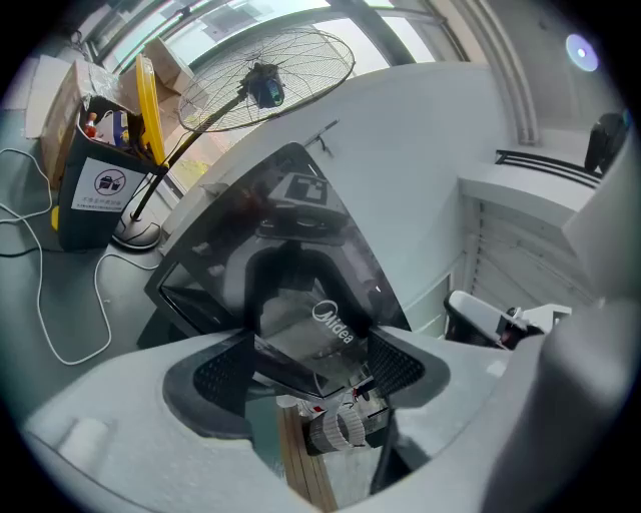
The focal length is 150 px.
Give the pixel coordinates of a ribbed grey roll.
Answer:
(336, 430)

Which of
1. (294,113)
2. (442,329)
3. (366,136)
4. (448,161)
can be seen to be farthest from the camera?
(442,329)

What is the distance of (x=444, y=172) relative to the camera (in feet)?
3.645

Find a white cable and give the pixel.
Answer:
[38, 302]

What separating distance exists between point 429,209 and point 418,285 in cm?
95.5

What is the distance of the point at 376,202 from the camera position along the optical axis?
1.103 metres

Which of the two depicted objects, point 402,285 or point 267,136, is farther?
point 402,285

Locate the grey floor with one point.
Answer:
(91, 302)

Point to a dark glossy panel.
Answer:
(301, 292)

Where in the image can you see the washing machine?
(191, 292)

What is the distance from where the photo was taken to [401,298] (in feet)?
5.610

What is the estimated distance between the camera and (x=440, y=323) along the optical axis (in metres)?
2.887

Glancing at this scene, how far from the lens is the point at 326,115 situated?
75.5 centimetres

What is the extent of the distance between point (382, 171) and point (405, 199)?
0.334 m

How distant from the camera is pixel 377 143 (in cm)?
90.4

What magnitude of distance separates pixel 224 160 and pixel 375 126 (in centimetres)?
102.3

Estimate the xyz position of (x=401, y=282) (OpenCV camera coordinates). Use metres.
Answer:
(0.939, 0.320, 1.573)

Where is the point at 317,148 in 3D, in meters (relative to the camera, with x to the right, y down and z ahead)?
(0.000, -0.673, 0.855)

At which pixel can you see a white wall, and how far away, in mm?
(421,151), 983 mm

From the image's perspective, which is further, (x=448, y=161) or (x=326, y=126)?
(x=448, y=161)

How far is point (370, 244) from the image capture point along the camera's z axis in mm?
1255

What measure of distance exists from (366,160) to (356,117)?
310mm

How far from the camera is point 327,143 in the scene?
847 mm
